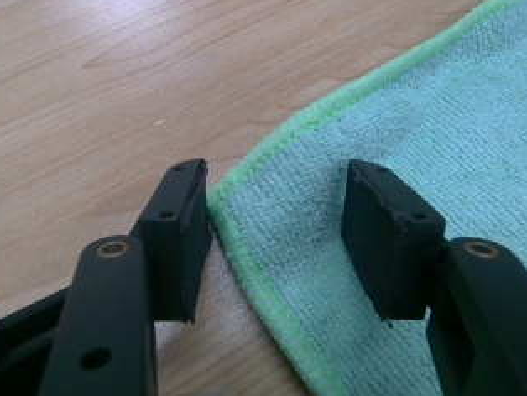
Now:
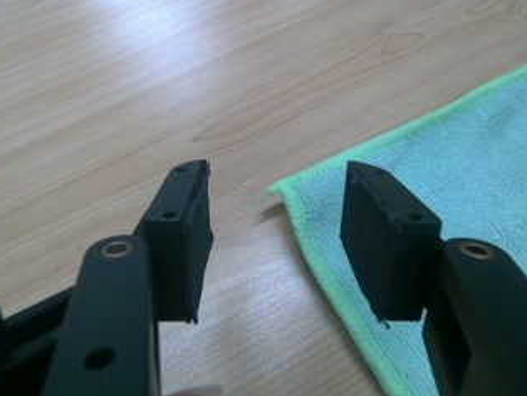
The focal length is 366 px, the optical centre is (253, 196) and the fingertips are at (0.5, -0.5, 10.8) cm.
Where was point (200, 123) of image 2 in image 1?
[96, 43]
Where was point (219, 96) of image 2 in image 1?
[125, 8]
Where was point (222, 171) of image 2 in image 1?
[125, 108]
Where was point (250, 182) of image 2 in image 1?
[163, 120]
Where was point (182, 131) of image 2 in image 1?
[70, 54]
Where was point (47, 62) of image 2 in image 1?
out of view
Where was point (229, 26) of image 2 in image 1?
out of view
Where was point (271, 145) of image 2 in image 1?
[193, 71]
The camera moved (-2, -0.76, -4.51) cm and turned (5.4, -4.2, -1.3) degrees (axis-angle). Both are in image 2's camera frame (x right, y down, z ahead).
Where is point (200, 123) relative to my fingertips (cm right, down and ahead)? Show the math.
Same point in image 1: (96, 43)
Lens distortion: small
Without the rotation = (96, 43) rotated by (-5.4, 4.2, 1.3) degrees = (134, 83)
Parallax in x = 134 − 200 = -66 px
Pixels from centre = 134 − 253 = -119 px
Depth = (focal length × move right − pixels from centre × move ahead) ÷ parallax = (366 × (-2) − (-119) × (-4.51)) ÷ (-66) = (-732 − 536.69) ÷ (-66) = -1268.69 ÷ (-66) = 19.2 cm
Right of the camera = (x − centre x) × depth ÷ focal length = (200 − 253) × 19.2 ÷ 366 = -2.8 cm
Down from the camera = (y − centre y) × depth ÷ focal length = (123 − 196) × 19.2 ÷ 366 = -3.8 cm
Offset = (right, down, depth) − fingertips = (-2.8, -3.8, 19.2) − (0.5, -0.5, 10.8) = (-3.3, -3.3, 8.4) cm
Between the fingers? no
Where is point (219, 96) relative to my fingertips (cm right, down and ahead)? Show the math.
Same point in image 1: (125, 8)
Lens distortion: small
Without the rotation = (125, 8) rotated by (-5.4, 4.2, 1.3) degrees = (163, 51)
Parallax in x = 163 − 219 = -56 px
Pixels from centre = 163 − 253 = -90 px
Depth = (focal length × move right − pixels from centre × move ahead) ÷ parallax = (366 × (-2) − (-90) × (-4.51)) ÷ (-56) = (-732 − 405.9) ÷ (-56) = -1137.9 ÷ (-56) = 20.3 cm
Right of the camera = (x − centre x) × depth ÷ focal length = (219 − 253) × 20.3 ÷ 366 = -1.9 cm
Down from the camera = (y − centre y) × depth ÷ focal length = (96 − 196) × 20.3 ÷ 366 = -5.5 cm
Offset = (right, down, depth) − fingertips = (-1.9, -5.5, 20.3) − (0.5, -0.5, 10.8) = (-2.4, -5.0, 9.5) cm
Between the fingers? no
